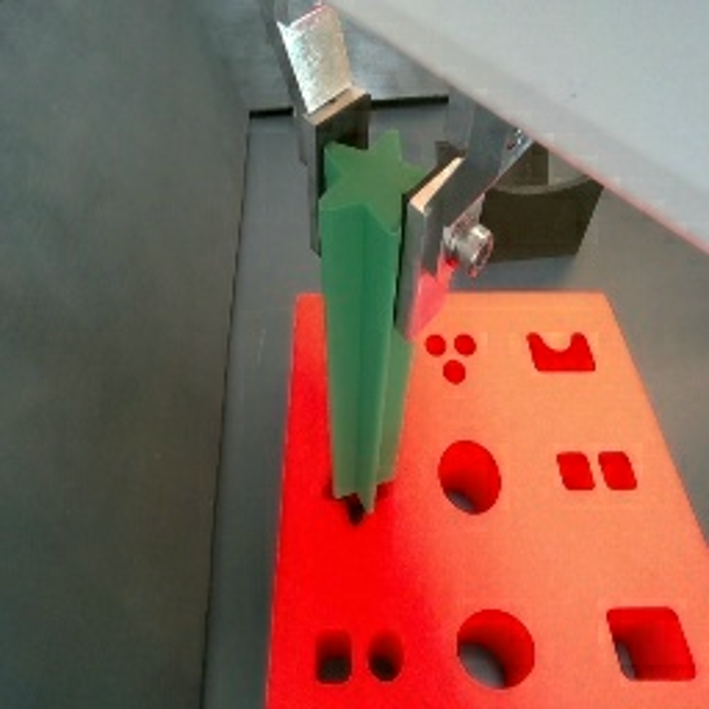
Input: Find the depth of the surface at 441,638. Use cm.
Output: That's 20.9 centimeters.
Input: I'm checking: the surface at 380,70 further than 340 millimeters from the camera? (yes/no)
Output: yes
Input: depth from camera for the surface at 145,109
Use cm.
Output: About 37.7 centimeters from the camera.
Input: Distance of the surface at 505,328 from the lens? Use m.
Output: Roughly 0.303 meters.
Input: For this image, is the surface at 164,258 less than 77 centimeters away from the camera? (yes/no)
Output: yes
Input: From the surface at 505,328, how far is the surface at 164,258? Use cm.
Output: That's roughly 25.6 centimeters.
